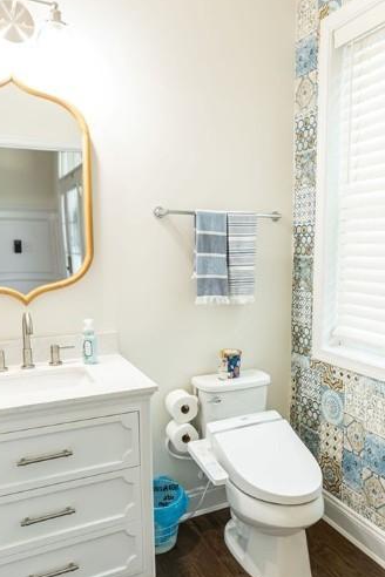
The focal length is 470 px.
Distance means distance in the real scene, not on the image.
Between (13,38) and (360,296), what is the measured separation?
1.69m

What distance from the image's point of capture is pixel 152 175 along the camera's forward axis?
2.15 m

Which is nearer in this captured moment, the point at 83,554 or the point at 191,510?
the point at 83,554

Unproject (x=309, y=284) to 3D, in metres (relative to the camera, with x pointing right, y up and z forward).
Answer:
(0.59, 0.02, 2.36)

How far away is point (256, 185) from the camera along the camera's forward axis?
2.38 metres

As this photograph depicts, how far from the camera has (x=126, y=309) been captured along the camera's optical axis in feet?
7.02

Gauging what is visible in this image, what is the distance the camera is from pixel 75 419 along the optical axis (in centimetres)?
154

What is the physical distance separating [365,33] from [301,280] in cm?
113

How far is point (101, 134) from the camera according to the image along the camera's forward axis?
205 cm

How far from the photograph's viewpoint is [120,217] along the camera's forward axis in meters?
2.10

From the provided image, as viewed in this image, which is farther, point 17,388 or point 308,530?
point 308,530

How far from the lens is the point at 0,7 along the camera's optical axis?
1764 millimetres

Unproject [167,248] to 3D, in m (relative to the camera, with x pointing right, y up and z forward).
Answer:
(-0.11, 0.18, 2.20)

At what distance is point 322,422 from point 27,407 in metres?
1.42

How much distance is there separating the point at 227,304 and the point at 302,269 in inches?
17.2

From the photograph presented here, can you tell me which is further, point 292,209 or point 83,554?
point 292,209

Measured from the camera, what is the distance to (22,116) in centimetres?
192

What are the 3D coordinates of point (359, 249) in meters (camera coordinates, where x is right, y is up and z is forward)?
(0.75, 0.17, 2.08)

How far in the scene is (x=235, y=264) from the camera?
2229mm

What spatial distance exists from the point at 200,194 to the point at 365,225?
0.77 m

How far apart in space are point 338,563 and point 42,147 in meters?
2.10

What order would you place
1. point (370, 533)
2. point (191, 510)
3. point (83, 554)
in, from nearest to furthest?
point (83, 554), point (370, 533), point (191, 510)

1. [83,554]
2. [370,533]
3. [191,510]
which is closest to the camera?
[83,554]
